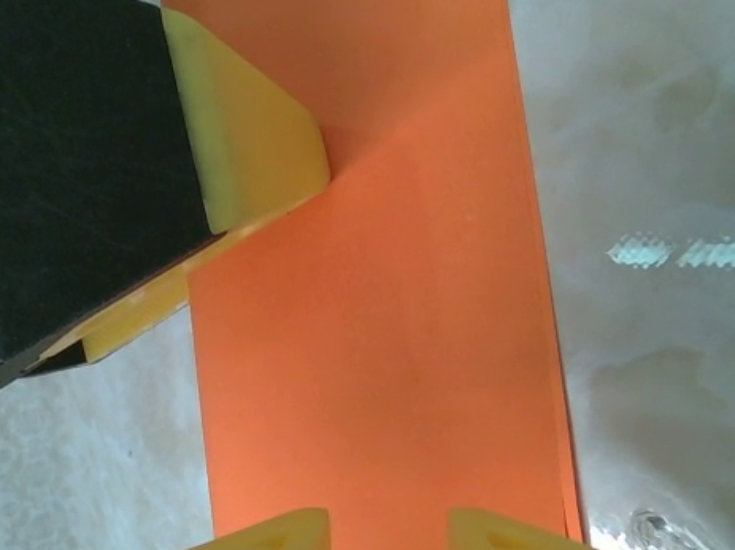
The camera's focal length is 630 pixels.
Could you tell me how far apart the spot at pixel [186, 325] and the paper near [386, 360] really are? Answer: approx. 10.0 cm
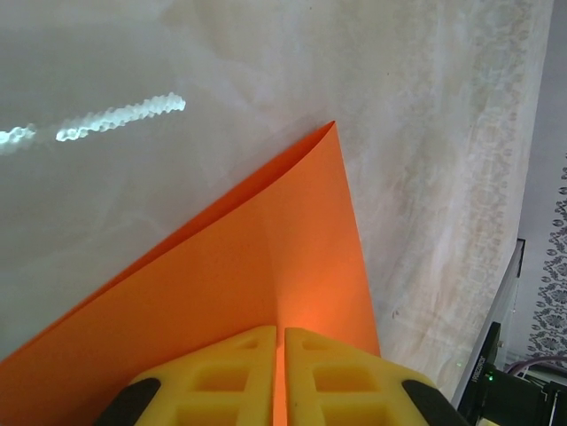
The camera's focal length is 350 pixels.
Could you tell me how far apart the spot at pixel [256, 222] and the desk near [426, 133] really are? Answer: approx. 11.9 cm
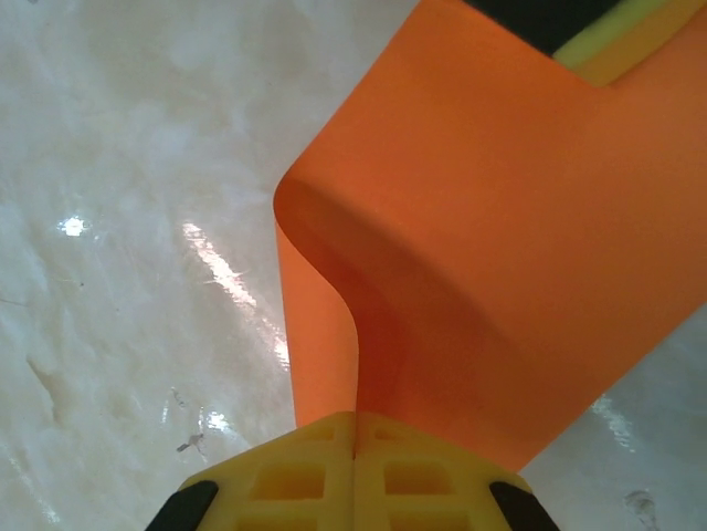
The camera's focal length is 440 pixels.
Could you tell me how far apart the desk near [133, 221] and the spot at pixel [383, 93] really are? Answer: approx. 8.6 cm
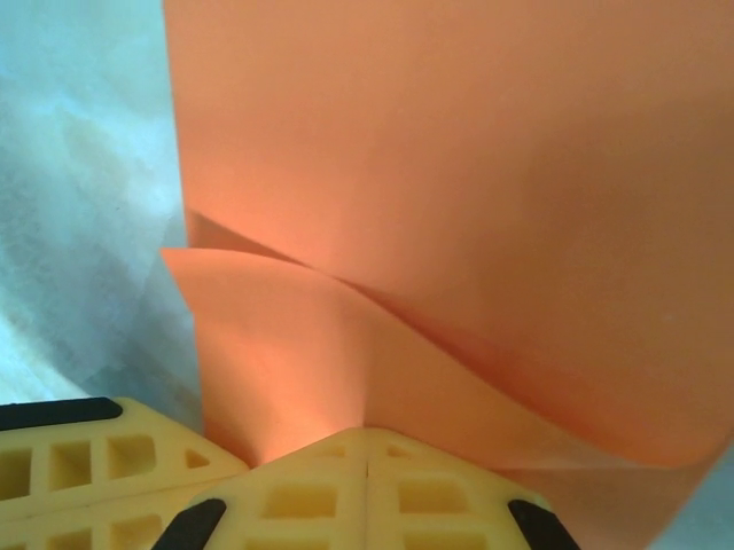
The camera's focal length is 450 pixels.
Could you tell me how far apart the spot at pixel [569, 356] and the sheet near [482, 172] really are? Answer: approx. 3.0 cm
